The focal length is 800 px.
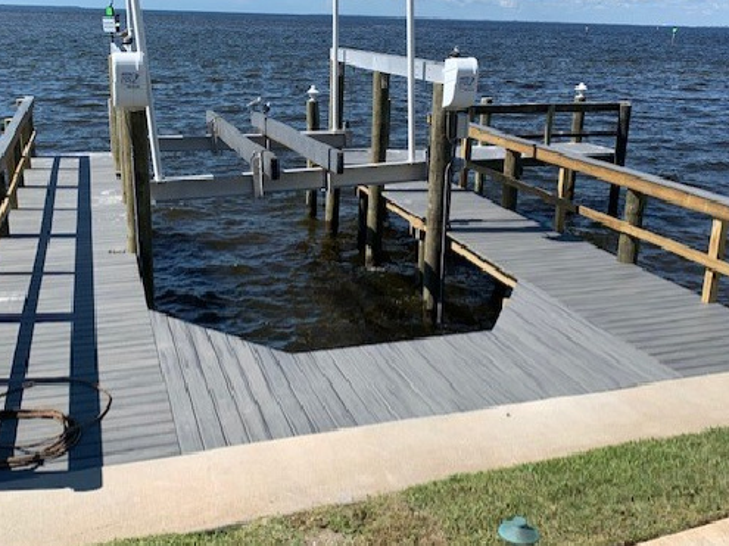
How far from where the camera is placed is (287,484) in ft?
15.0

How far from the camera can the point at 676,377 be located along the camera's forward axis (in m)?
6.22

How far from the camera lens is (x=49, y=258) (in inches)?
353

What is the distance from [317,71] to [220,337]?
43920 mm

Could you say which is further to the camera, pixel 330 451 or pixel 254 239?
pixel 254 239

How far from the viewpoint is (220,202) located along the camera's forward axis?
660 inches

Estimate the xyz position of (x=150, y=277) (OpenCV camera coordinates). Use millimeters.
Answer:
(-2359, 48, 8795)

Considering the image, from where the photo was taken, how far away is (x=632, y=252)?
912 cm

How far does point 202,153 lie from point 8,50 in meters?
49.0

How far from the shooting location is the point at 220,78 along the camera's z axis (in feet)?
142

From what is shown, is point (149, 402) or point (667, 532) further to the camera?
point (149, 402)

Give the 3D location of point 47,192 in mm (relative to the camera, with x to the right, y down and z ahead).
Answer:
(-4865, -1245, 12196)

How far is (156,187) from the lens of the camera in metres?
9.03

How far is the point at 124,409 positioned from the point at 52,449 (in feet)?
2.22

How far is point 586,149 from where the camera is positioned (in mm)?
15401

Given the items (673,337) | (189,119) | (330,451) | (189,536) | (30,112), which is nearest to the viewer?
(189,536)

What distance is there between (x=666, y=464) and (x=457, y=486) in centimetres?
128

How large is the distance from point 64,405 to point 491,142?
24.2 feet

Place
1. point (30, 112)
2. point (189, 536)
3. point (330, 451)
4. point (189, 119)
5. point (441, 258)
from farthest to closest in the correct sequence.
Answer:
point (189, 119) → point (30, 112) → point (441, 258) → point (330, 451) → point (189, 536)

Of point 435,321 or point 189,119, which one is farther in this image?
point 189,119

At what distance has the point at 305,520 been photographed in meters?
4.20

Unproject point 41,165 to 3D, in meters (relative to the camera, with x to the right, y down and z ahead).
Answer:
(-5.78, -1.93, 14.22)

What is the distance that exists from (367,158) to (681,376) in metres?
9.06
